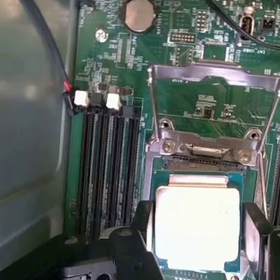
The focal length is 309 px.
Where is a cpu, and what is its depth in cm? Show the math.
Location: (195, 225)
Edges: (197, 270), (198, 187)
Apparent size = √((198 - 197)² + (270 - 187)²) = 83 px
True size ≈ 3.9 cm
Depth = focal length × true size / apparent size = 309 × 3.9 / 83 = 14.5 cm
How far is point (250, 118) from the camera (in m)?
0.191
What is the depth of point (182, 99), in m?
0.196
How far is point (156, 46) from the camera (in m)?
0.195
